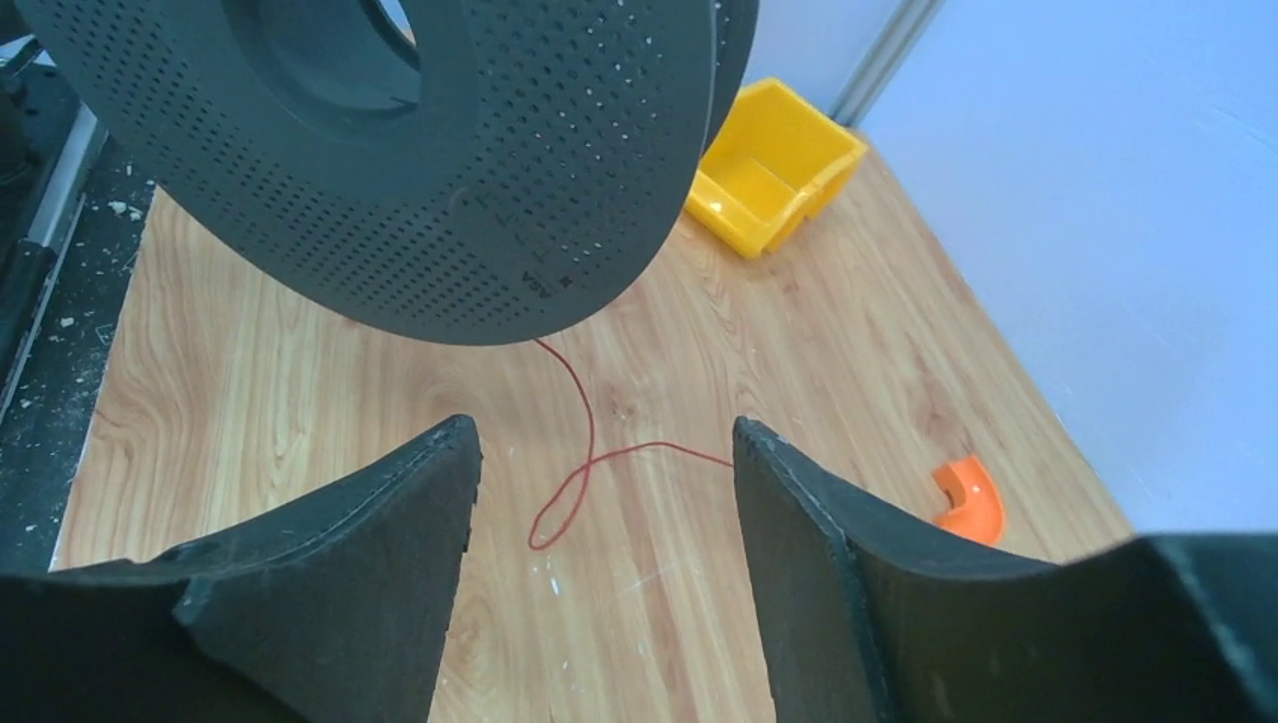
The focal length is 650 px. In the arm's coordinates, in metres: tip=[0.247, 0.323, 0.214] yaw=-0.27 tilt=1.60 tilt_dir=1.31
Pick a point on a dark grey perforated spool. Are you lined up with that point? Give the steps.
Dark grey perforated spool: pixel (449, 195)
Where the gripper would land, going straight down: (459, 676)
Error right in the image ≈ -0.049 m
Error up in the image ≈ 0.064 m
Image right, in the arm's axes = (cos(yaw), sin(yaw)) = (cos(-0.27), sin(-0.27)) = (0.964, -0.267)
Image up, in the arm's axes = (-sin(yaw), cos(yaw)) = (0.267, 0.964)
Move = error right * image right + error up * image up = -0.049 * (0.964, -0.267) + 0.064 * (0.267, 0.964) = (-0.030, 0.075) m
Goal = tip + move = (0.247, 0.323) + (-0.030, 0.075) = (0.217, 0.398) m
Distance to move = sqrt((-0.030)^2 + 0.075^2) = 0.081 m
Lined up (within 0.02 m)? 0.081 >= 0.02, so no
